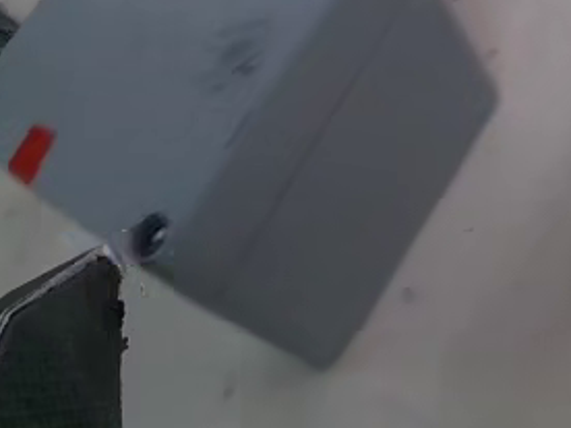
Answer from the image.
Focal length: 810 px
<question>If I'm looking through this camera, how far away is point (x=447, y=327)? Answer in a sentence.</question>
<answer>Point (x=447, y=327) has a depth from the camera of 14.3 cm.</answer>
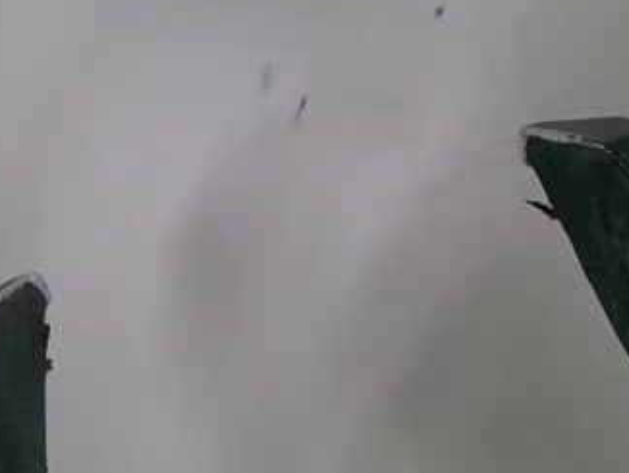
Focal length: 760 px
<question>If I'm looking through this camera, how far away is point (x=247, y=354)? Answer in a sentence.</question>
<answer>Point (x=247, y=354) has a depth from the camera of 13.0 cm.</answer>
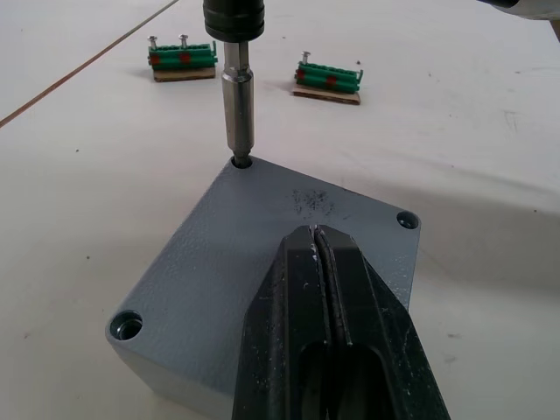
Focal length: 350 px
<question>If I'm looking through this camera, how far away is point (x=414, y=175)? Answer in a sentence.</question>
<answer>Point (x=414, y=175) has a depth from the camera of 21.2 cm.</answer>
